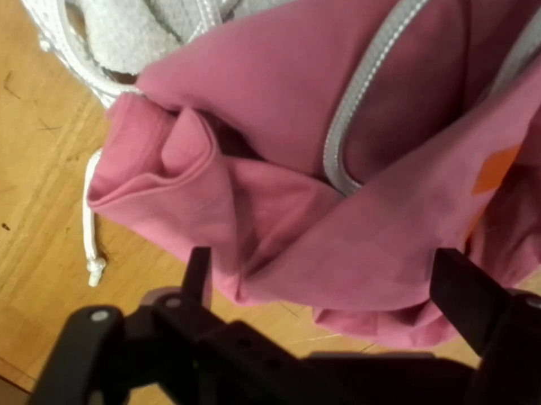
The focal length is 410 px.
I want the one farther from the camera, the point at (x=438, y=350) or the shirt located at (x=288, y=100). the point at (x=438, y=350)
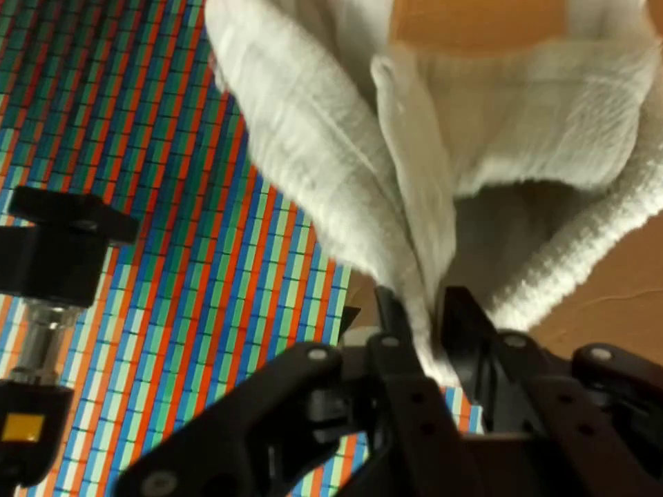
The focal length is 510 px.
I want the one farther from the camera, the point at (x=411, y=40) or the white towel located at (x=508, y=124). the point at (x=411, y=40)
